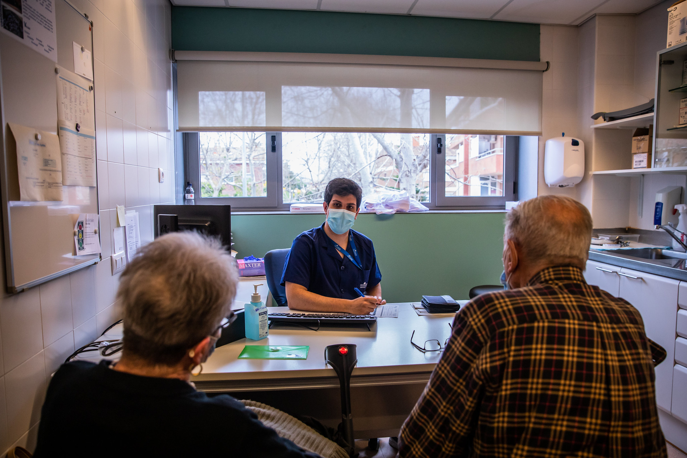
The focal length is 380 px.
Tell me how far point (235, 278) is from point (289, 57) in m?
2.72

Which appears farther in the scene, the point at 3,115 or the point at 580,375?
the point at 3,115

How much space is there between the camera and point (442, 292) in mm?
3482

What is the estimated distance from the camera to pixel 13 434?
46.9 inches

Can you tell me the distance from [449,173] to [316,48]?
5.40 ft

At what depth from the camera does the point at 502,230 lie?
359 centimetres

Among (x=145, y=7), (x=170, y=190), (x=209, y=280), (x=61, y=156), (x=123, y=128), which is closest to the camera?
(x=209, y=280)

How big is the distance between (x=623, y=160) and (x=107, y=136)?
3.85 m

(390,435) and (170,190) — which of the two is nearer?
(390,435)

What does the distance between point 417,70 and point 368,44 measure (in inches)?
18.6

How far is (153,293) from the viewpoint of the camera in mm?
716

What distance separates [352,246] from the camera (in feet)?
7.20

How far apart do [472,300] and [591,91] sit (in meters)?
3.27

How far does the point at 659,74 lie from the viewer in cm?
255

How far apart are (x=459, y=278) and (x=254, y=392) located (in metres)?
2.45

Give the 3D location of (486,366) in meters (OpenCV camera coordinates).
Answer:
(0.31, 0.30, 0.83)

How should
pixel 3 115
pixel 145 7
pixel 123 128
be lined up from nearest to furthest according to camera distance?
pixel 3 115 < pixel 123 128 < pixel 145 7

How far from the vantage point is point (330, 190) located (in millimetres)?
2145

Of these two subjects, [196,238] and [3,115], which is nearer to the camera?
[196,238]

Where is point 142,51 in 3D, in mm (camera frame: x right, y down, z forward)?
(-1252, -1105, 2391)

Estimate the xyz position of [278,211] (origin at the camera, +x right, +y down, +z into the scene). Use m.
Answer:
(-0.58, -0.15, 3.42)

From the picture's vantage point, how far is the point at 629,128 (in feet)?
10.6

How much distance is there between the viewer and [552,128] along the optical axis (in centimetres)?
346
